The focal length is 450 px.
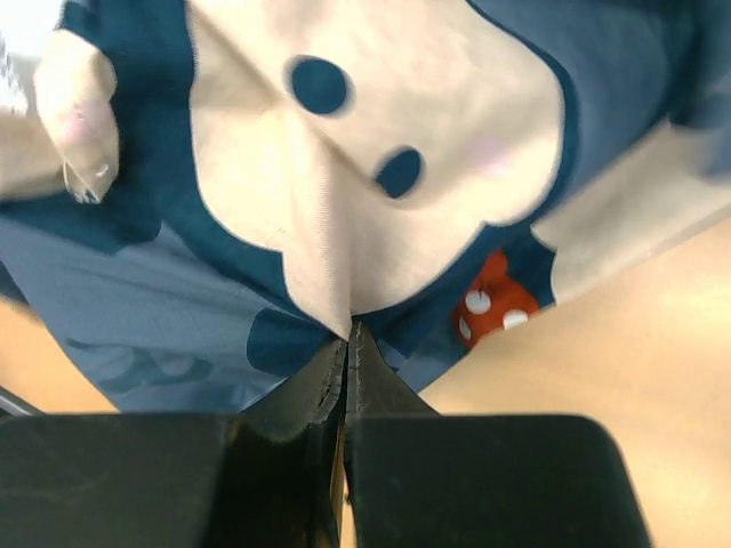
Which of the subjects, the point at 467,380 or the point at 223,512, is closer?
the point at 223,512

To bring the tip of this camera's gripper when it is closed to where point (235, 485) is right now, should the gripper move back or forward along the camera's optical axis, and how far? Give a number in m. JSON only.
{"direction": "back", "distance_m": 0.114}

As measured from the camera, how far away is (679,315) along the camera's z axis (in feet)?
0.75

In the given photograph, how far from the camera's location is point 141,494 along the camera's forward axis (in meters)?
0.03

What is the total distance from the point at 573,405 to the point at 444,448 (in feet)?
0.80

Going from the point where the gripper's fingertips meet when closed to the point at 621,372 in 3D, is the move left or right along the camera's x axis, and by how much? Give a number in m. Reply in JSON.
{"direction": "right", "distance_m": 0.139}

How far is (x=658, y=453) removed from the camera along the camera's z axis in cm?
22.9

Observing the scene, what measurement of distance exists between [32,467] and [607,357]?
0.845 ft

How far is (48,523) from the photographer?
30 millimetres

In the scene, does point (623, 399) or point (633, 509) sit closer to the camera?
point (633, 509)

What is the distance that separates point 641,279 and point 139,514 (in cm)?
25.9

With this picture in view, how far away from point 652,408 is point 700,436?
24 millimetres

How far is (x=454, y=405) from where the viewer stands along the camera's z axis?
26.5 centimetres

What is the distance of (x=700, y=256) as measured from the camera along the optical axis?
0.737 feet

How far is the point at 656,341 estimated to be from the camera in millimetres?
231

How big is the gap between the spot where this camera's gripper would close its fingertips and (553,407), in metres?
0.15

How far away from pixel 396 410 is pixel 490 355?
0.19m

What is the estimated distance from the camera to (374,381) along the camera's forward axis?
0.10 meters

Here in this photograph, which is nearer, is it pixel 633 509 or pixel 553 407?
pixel 633 509

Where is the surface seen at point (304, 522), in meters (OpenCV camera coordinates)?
(-0.009, 0.033, 0.061)

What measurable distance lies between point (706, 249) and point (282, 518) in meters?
0.25

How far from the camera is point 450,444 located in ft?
0.11

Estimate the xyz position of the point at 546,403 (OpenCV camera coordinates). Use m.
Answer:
(0.099, 0.070, 0.248)

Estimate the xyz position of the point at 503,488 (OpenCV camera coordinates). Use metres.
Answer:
(0.009, 0.014, 0.031)

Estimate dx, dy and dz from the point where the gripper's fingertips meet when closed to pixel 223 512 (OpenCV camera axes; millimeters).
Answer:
(-5, -2, -116)
